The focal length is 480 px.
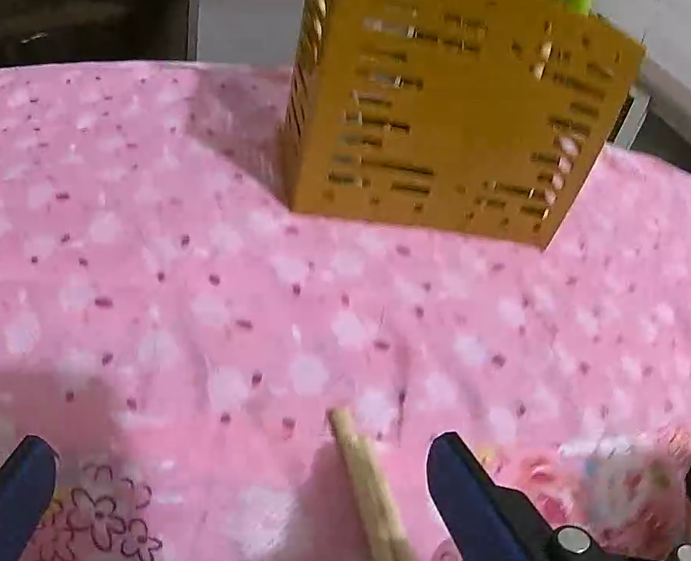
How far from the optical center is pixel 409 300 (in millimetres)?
202

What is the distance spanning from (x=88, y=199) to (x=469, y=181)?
17.9 cm

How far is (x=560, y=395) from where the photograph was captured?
0.620 feet

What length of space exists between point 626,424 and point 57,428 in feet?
0.759

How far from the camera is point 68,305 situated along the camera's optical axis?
15.5cm

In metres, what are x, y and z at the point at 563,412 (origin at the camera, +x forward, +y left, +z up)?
(0.183, -0.095, -0.052)

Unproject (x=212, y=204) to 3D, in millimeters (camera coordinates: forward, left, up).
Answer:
(212, 60, 35)

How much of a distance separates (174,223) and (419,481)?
143 millimetres

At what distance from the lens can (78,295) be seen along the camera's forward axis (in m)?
0.159

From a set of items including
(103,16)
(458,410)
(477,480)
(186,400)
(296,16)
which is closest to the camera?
(477,480)

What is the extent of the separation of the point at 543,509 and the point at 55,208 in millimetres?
237

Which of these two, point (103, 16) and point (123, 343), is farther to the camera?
point (103, 16)

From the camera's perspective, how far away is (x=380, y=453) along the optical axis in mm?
151

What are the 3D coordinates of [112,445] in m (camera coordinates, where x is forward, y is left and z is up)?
(0.127, 0.069, -0.050)

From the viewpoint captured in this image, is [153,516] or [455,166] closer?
[153,516]

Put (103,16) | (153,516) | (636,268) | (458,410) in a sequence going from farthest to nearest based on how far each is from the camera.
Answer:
(103,16), (636,268), (458,410), (153,516)

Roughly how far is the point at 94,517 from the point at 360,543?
0.258 feet

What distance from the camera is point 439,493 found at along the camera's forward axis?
0.109 meters

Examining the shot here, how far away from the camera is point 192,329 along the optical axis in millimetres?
164

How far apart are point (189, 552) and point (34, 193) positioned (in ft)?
0.580

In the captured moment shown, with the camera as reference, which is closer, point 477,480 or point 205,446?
point 477,480

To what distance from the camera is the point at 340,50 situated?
0.170 m

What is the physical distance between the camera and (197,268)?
184 millimetres
